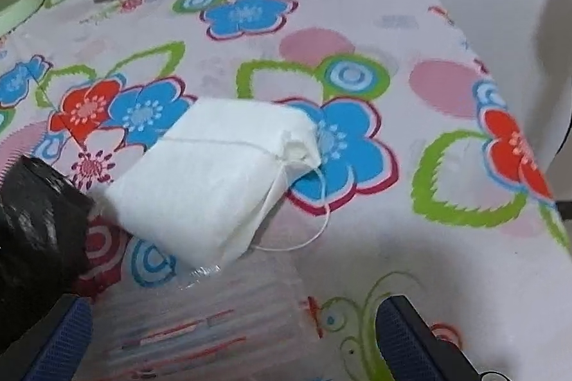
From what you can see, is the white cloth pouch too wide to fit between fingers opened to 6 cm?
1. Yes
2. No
1
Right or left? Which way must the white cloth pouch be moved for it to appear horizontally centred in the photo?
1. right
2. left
1
